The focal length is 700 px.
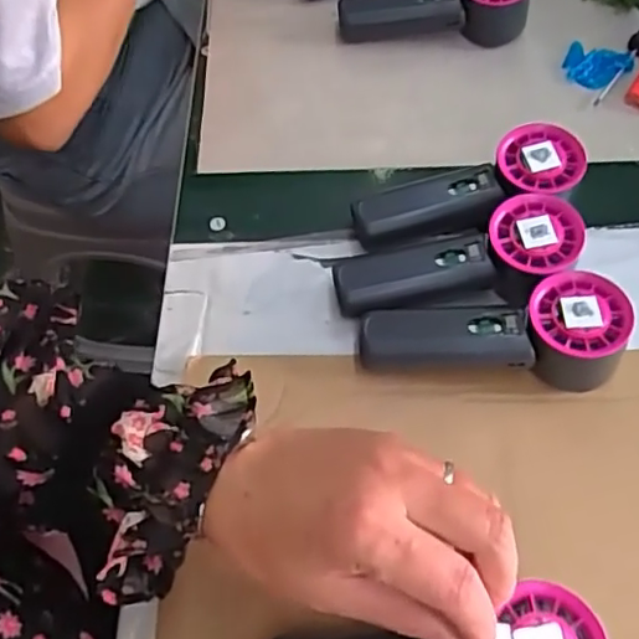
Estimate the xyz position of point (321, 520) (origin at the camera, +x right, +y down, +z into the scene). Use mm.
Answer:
(2, 79, 297)

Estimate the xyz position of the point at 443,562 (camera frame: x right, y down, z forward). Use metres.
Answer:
(0.050, 0.095, 0.296)

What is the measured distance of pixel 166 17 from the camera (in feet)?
2.338

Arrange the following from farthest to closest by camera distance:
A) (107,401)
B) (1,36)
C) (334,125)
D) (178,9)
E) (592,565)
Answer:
1. (178,9)
2. (334,125)
3. (1,36)
4. (592,565)
5. (107,401)

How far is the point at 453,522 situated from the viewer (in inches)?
11.80

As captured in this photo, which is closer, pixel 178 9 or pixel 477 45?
pixel 477 45

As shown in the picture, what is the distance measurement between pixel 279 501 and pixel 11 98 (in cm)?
35.7

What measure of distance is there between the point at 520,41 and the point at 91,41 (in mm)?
348

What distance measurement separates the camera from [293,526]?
30.2cm

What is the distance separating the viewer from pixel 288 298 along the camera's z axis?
1.557ft

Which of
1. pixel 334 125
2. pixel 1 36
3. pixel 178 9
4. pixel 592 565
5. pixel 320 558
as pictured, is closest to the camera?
pixel 320 558

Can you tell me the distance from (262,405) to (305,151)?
0.630 feet

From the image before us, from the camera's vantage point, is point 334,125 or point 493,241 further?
point 334,125

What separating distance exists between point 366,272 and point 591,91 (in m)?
0.265

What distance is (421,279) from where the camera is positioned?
0.439 meters

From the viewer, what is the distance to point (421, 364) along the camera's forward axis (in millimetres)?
437

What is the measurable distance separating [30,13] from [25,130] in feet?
0.300

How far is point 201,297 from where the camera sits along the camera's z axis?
47.2 centimetres

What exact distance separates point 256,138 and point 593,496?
332 millimetres

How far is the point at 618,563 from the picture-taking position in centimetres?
40.1

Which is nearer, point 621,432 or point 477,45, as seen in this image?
point 621,432

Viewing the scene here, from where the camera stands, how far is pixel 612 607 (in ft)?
1.286

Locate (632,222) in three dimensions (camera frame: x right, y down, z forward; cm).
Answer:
(22.3, -6.9, 48.8)
